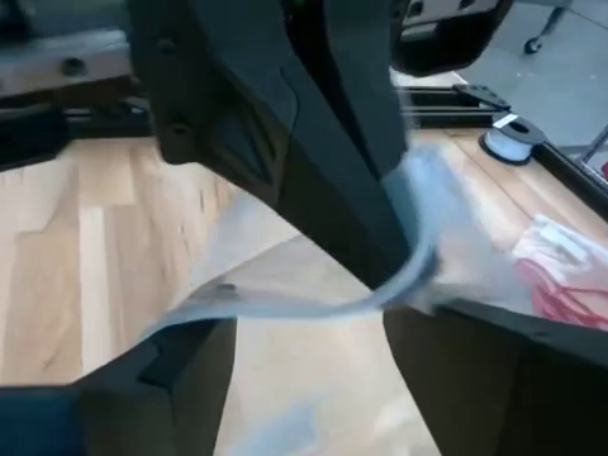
Q1. Sideways move to line up with the plastic bag at (593,291), please. [mm] Roughly is fine.
A1. It comes to 279 millimeters right.

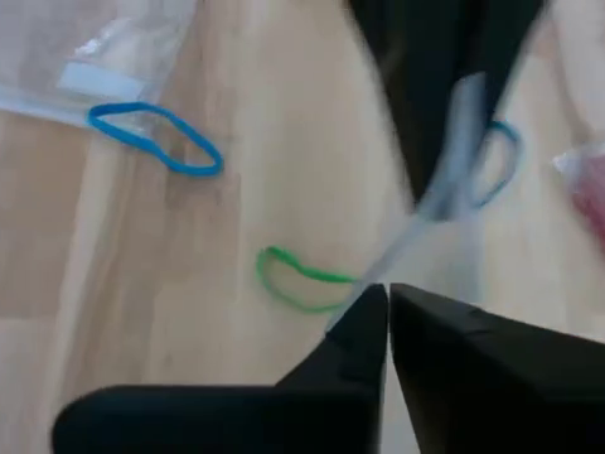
Q2. Sideways move to line up with the plastic bag at (46,57), please. [mm] Roughly is fine.
A2. It comes to 192 millimeters left.

